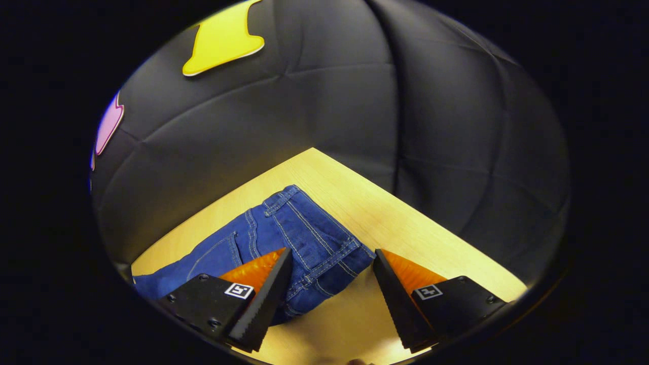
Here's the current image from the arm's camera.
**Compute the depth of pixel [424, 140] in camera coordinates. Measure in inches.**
14.9 in

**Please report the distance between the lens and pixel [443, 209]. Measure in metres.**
0.448 m

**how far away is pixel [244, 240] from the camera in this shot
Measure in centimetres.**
18.7 cm

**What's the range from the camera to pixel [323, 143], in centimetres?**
35.8 cm

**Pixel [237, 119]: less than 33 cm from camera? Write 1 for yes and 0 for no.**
1

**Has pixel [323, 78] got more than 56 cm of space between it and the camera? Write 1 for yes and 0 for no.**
0

